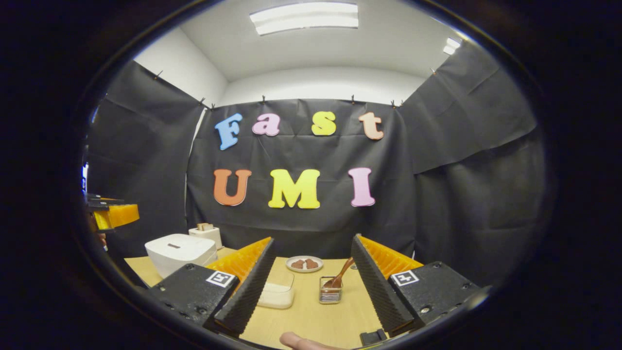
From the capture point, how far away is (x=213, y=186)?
1.05 meters

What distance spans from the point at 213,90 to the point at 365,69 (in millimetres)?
2489

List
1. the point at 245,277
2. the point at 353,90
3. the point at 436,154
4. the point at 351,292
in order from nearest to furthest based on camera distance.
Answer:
1. the point at 245,277
2. the point at 351,292
3. the point at 436,154
4. the point at 353,90

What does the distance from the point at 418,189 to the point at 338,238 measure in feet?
2.33

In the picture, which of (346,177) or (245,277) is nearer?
(245,277)

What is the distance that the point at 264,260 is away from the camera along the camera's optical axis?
116mm

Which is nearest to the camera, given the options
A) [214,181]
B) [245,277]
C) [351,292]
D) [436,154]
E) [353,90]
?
[245,277]

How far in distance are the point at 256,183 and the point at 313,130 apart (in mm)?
661

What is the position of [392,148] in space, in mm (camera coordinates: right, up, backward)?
(652, 268, -1125)

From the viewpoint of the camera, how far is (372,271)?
0.292 feet

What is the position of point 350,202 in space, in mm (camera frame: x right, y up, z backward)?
(260, -193, -1024)

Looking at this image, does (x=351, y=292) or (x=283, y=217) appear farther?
(x=283, y=217)

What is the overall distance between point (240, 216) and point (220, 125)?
961 millimetres

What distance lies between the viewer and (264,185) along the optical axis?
42.70 inches

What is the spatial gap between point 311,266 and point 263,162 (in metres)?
0.87

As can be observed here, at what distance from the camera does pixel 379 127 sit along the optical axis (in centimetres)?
120.6

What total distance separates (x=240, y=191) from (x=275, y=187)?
27.0cm

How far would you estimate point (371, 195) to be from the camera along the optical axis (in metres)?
1.03

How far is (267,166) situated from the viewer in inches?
44.65

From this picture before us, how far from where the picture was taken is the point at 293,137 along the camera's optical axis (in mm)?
1217

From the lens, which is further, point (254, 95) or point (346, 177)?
point (254, 95)

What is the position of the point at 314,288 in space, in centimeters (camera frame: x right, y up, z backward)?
(1.0, -50.9, -48.0)

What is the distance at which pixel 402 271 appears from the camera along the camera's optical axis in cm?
7.7
